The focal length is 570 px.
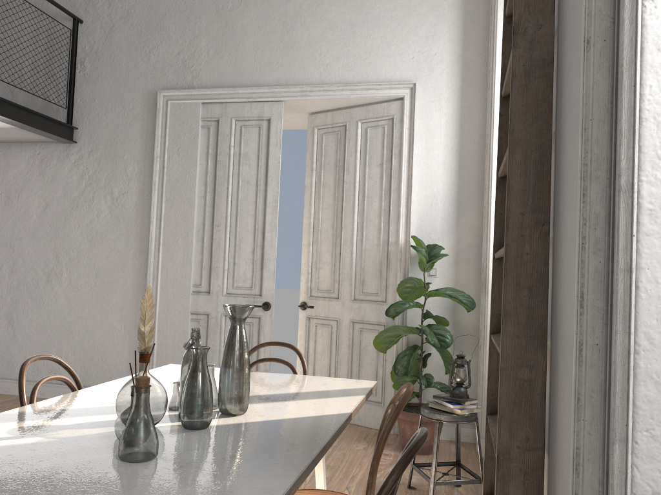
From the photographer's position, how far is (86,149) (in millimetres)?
5489

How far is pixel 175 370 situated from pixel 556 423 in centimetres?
204

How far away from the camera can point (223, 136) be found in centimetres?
521

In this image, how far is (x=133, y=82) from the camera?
5.41 metres

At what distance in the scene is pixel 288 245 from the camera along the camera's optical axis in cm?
4724

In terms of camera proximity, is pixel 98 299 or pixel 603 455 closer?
pixel 603 455

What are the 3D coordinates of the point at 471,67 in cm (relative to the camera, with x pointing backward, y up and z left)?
(-473, 153, -116)

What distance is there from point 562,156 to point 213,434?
127 cm

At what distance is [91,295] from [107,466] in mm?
4313

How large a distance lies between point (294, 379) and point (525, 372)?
5.14 feet

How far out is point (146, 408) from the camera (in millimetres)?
1505

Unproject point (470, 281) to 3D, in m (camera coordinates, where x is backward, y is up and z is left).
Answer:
(-4.65, -0.24, -1.13)

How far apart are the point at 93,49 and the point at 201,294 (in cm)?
262

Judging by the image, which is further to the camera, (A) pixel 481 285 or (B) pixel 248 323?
(B) pixel 248 323

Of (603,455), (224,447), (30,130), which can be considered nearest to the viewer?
(603,455)

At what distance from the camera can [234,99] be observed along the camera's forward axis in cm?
516

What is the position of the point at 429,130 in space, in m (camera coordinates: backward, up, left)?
(-4.78, 1.02, -0.83)

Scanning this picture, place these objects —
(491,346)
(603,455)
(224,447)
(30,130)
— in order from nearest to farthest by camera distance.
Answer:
(603,455) → (224,447) → (491,346) → (30,130)

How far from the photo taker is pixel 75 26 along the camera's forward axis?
215 inches

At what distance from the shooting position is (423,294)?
4308 mm

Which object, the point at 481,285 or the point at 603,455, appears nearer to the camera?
the point at 603,455

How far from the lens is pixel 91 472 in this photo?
1394 mm

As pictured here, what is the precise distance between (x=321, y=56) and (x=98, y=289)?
2.97 metres
